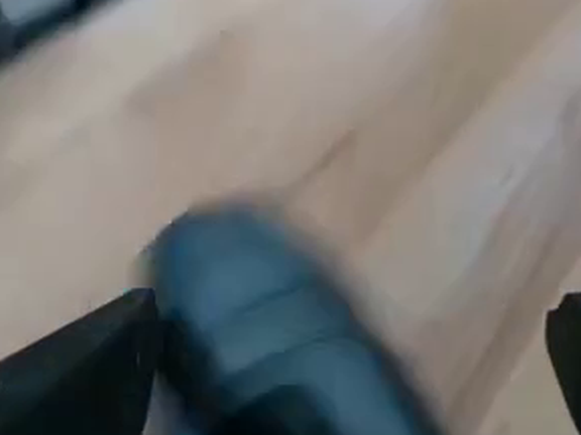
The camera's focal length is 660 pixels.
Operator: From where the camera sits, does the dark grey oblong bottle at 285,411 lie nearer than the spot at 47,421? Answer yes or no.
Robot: No
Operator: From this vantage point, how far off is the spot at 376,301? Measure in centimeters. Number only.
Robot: 16
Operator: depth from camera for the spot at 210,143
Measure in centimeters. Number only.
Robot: 19
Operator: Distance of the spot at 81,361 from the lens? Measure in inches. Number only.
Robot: 3
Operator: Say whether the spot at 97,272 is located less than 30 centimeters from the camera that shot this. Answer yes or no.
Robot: Yes
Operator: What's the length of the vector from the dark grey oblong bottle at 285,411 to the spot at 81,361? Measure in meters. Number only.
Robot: 0.03
